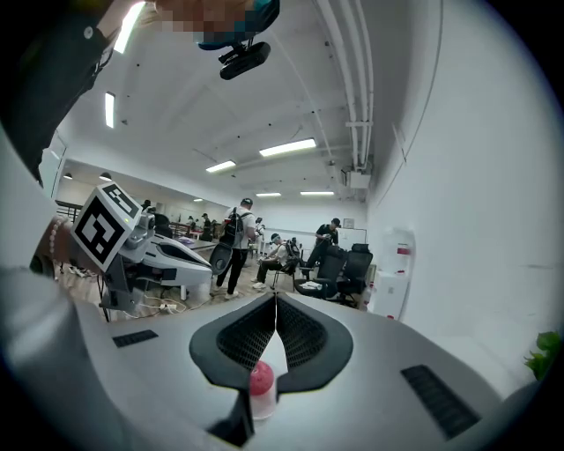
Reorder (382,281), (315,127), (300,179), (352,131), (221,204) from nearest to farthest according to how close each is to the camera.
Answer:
(382,281) < (352,131) < (315,127) < (300,179) < (221,204)

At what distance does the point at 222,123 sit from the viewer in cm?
257.5

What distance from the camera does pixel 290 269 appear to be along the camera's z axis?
2662 millimetres

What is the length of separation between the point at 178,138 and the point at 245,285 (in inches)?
175.78

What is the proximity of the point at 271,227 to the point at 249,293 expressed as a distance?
3.065 metres

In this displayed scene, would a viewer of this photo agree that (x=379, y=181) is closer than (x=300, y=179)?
Yes

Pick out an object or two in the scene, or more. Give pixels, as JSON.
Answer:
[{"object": "apple", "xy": [257, 377]}]

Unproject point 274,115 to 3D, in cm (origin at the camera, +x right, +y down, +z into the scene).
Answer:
(-12.0, -227.5, 230.8)

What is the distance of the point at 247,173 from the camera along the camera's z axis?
4616 millimetres

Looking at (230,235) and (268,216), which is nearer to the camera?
(230,235)

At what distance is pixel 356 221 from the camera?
4427 millimetres

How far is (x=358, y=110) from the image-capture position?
1454 millimetres

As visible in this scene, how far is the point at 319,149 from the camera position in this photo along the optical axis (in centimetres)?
287.8

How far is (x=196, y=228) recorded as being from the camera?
4769 mm

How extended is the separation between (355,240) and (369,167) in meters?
2.529

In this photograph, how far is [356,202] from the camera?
14.622 feet

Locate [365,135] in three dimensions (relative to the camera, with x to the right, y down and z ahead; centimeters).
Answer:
(129.2, -137.2, 159.5)

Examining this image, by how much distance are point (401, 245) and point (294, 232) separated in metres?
3.903
